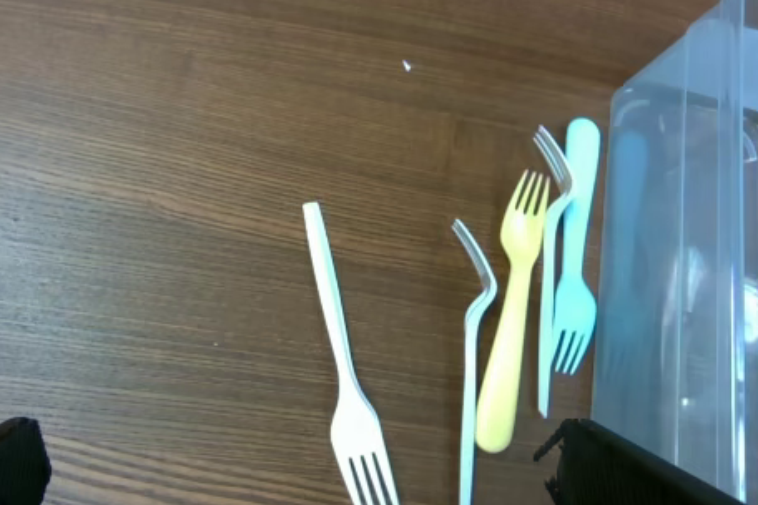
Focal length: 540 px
Input: The gripper is over the yellow fork at (x=524, y=218) and must go to the white fork at (x=358, y=441). Which way across the image should it move, left or right? Format: JSON
Output: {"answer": "left"}
Input: From the camera's view, does putting your hand on the right side of the yellow fork at (x=524, y=218) and pushing move the yellow fork at (x=524, y=218) toward the white fork at (x=358, y=441)? Format: JSON
Output: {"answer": "yes"}
